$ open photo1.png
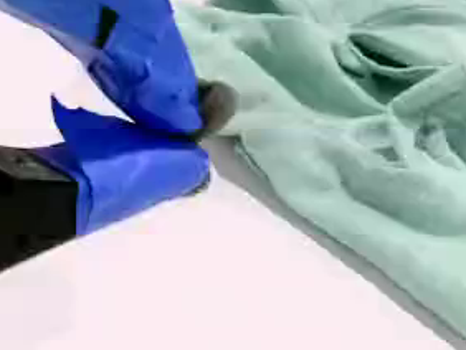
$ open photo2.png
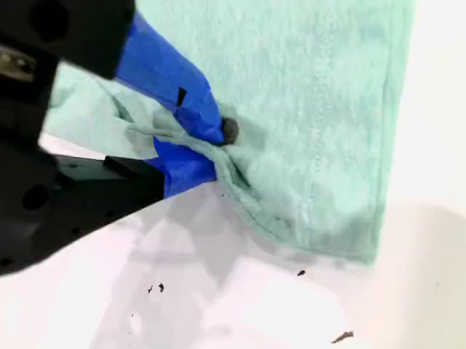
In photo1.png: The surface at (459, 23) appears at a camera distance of 22.6 cm.
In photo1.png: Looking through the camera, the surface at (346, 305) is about 15.6 cm away.
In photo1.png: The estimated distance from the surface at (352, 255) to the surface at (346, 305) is 1.7 cm.
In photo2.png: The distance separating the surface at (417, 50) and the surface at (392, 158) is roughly 3.6 cm.
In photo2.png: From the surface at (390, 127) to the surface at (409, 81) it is 1.7 cm.
